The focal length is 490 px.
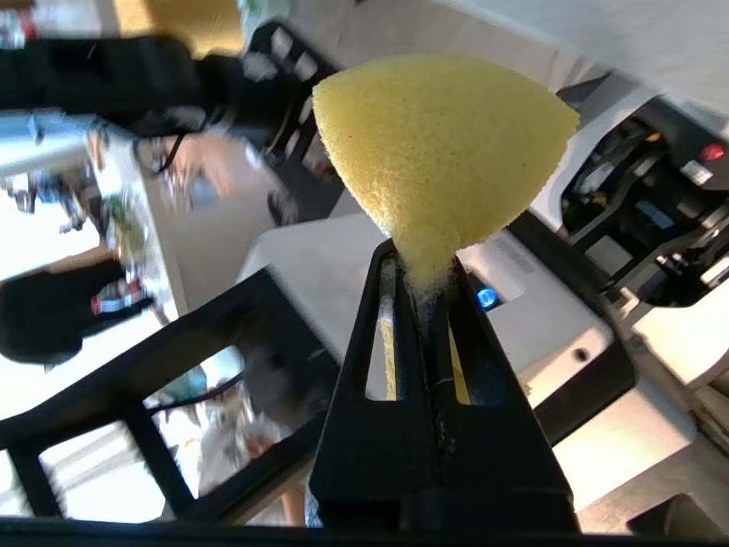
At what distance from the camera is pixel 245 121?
1.702 feet

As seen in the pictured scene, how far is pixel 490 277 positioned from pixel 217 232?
1687 millimetres

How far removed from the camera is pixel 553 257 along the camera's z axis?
438mm

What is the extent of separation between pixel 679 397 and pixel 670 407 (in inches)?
0.56

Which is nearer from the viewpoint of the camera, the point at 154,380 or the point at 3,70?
the point at 154,380

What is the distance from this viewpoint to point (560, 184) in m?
1.03

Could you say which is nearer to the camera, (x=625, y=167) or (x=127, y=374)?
(x=127, y=374)

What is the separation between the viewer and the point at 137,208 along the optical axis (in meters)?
1.38

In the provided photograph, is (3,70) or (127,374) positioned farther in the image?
(3,70)

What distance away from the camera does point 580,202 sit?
3.283 ft

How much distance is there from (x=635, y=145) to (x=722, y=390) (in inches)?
24.89

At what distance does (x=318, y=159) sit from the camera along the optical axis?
0.55m

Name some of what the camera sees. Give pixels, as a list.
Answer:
- sponge (442,144)

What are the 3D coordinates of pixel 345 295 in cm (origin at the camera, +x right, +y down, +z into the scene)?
(-1.1, 1.2, 26.5)

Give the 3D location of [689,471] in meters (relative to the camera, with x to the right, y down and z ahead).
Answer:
(0.236, 0.143, 0.349)

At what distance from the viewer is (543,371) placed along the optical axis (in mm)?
396

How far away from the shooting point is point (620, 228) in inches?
35.70

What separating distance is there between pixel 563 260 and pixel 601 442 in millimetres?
158
